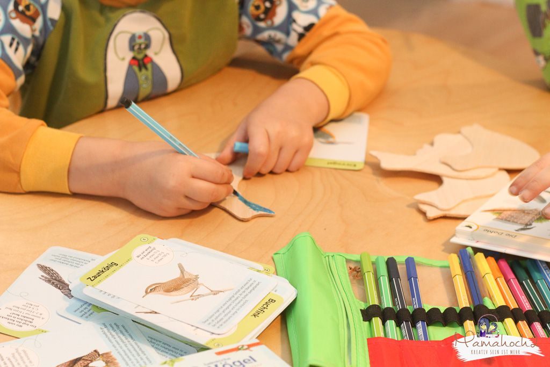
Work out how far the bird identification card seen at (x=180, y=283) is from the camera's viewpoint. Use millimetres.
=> About 542 mm.
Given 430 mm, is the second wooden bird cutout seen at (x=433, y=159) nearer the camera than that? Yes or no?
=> No.
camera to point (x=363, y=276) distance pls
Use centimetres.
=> About 58.4 cm.
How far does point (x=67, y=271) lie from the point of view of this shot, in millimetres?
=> About 576 mm.
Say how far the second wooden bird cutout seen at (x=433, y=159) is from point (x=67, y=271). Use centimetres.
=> About 30.4 cm.
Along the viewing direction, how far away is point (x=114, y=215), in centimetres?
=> About 65.2 cm.
